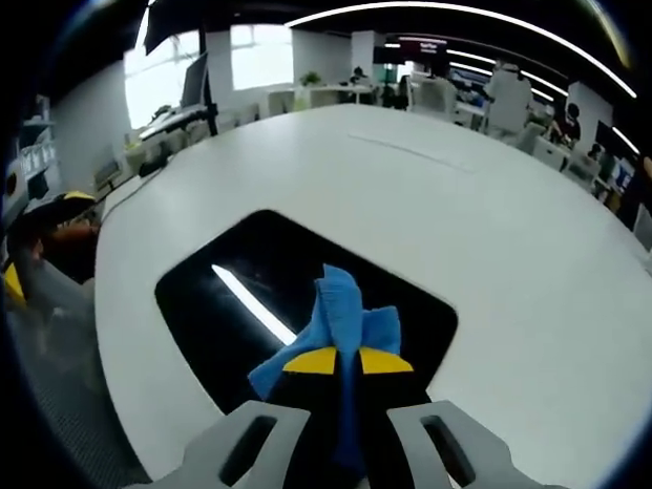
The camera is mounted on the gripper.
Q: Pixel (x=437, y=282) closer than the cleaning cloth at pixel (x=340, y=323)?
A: Nope.
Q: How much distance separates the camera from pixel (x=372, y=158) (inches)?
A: Approx. 14.6 in.
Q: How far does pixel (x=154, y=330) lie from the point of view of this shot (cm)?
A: Approx. 13.8 cm.
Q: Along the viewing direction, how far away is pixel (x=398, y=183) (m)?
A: Approx. 0.299 m.
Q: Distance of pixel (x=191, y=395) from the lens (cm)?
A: Approx. 10.4 cm.
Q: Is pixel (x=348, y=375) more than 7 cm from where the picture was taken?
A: Yep.
